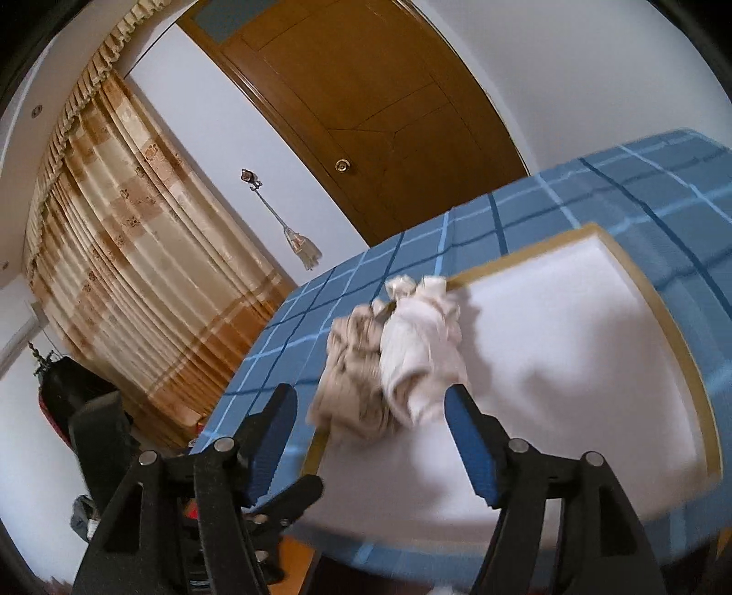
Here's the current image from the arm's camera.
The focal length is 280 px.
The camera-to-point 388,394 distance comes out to 21 cm.
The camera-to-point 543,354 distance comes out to 20 cm.
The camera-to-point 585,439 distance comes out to 13 cm.
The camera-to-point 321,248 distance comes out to 137 cm.
